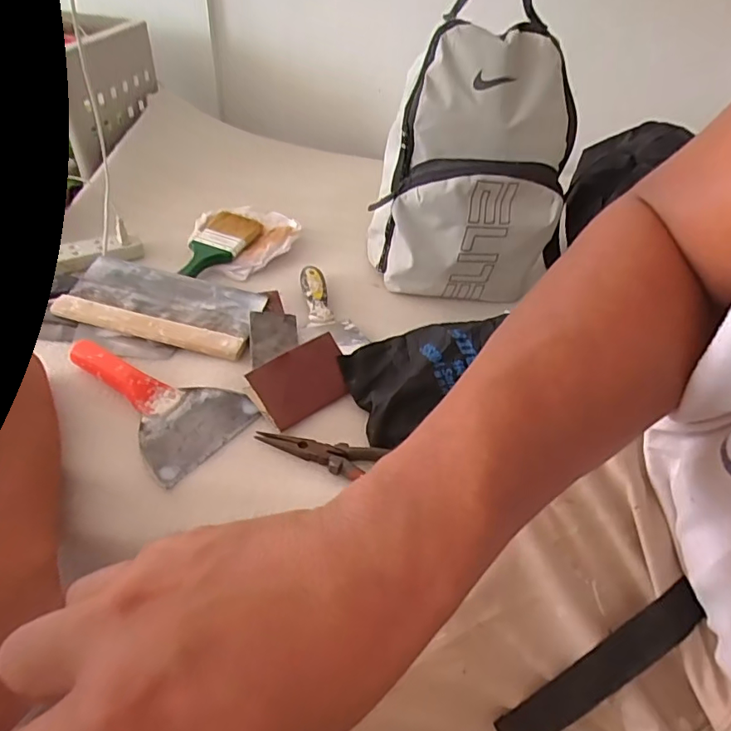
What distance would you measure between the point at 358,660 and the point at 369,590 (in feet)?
0.063

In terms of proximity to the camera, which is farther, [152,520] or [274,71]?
[274,71]

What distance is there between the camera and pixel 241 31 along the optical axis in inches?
44.16

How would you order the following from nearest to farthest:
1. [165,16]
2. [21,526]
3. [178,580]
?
1. [178,580]
2. [21,526]
3. [165,16]

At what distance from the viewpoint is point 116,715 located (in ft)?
0.449

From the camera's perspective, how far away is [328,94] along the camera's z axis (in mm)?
1223

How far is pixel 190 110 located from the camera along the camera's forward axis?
104.2 centimetres

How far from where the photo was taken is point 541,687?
33.7 centimetres

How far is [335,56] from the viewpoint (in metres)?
1.113

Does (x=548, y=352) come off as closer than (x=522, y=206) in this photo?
Yes

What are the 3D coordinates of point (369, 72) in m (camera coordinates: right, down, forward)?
(0.009, -0.624, 1.111)

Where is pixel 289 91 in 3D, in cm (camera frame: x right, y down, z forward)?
(-18.2, -65.4, 124.6)

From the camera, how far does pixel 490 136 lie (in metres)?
0.609

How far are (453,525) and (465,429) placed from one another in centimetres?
3.7

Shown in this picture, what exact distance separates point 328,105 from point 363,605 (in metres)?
1.302

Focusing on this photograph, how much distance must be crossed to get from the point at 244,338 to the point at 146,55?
71.5 centimetres

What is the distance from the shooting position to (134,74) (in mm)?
999

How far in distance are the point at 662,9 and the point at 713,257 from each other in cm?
101.6

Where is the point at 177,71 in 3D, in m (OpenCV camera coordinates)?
(-0.449, -0.703, 1.250)

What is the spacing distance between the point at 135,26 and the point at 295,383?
0.815 meters

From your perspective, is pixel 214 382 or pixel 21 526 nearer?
pixel 21 526

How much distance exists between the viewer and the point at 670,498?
334 millimetres

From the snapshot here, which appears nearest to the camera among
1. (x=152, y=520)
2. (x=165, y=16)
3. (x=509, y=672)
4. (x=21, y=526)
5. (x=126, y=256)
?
(x=509, y=672)
